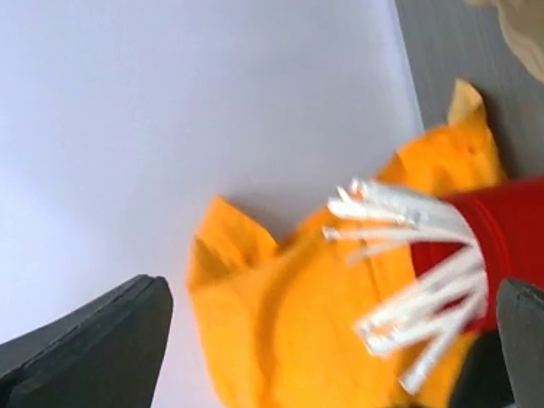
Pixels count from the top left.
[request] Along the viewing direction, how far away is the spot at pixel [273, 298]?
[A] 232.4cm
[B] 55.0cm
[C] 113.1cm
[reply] B
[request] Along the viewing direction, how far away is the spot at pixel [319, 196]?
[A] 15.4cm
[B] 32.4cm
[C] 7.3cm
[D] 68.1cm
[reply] D
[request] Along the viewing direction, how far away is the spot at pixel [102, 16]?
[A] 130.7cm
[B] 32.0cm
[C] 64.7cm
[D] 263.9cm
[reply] C
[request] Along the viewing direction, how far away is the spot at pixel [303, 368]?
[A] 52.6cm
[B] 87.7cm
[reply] A
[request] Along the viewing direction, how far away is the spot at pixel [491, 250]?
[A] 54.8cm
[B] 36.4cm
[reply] B
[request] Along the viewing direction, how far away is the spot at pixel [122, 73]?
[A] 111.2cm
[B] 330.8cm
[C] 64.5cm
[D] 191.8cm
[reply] C
